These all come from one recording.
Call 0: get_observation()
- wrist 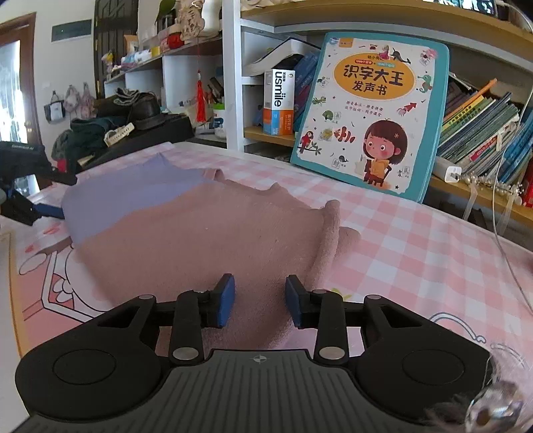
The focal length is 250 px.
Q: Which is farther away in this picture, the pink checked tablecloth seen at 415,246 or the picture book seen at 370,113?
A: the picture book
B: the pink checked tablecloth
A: A
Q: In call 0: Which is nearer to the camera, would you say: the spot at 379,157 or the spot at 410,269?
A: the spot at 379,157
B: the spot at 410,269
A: B
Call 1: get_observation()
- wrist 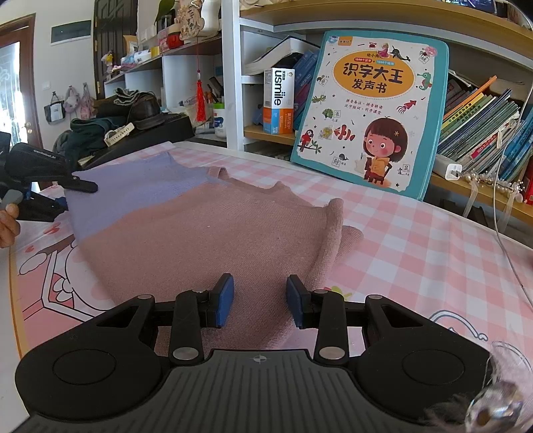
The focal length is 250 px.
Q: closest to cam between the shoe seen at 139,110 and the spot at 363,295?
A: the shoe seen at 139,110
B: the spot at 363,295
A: B
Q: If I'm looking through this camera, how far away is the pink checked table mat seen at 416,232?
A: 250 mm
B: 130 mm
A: A
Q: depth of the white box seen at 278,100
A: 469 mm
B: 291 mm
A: A
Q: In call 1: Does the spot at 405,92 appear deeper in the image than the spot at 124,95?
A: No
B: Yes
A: A
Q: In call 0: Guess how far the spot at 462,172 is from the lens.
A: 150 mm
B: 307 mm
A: B
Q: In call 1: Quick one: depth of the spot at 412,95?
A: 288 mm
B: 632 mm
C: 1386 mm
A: A
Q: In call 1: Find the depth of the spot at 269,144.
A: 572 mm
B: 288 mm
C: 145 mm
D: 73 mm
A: A
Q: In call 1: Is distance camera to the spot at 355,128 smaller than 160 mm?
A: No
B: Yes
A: A
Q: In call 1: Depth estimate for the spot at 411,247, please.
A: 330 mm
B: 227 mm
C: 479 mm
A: B
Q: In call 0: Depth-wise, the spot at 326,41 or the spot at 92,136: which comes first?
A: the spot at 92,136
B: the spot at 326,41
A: B
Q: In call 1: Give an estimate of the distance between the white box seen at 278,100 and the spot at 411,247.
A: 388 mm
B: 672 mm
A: A
